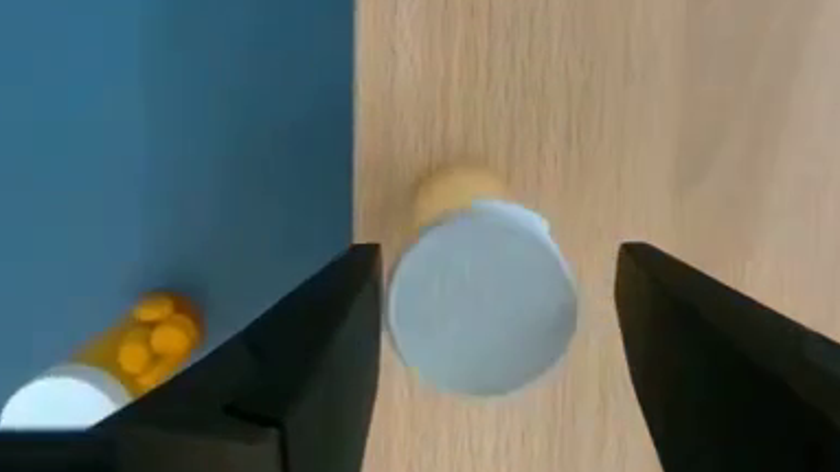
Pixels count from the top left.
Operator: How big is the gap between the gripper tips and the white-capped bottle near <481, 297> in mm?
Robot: 8 millimetres
